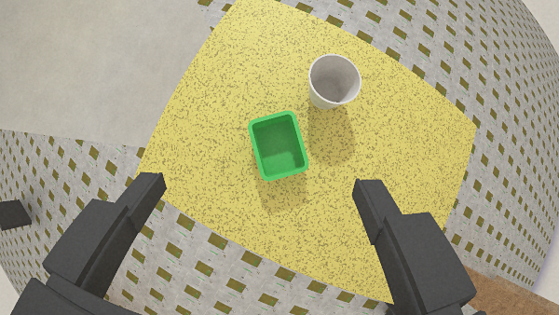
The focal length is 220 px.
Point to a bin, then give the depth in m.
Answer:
[278, 145], 0.415 m

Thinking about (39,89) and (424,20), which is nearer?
(39,89)

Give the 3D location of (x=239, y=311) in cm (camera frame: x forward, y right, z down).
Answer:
(123.3, -27.0, 106.9)

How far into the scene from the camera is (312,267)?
0.413 metres

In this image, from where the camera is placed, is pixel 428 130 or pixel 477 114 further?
pixel 477 114

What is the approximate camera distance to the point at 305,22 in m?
0.425

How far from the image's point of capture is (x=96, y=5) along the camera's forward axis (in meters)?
0.260

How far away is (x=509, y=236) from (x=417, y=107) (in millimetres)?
2439

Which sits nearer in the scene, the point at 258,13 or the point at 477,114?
the point at 258,13

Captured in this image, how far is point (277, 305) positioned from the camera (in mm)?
1236

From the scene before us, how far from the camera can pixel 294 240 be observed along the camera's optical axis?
414 mm

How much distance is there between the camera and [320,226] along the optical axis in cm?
41.5

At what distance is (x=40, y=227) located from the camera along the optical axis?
122.5cm

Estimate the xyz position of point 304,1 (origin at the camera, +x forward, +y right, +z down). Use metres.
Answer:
(1.286, 0.182, -1.123)

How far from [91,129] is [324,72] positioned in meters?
0.605

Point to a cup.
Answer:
[333, 81]

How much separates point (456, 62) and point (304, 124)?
1841 mm

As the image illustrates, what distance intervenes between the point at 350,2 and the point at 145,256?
2.391 meters

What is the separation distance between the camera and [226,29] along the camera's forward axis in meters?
0.424
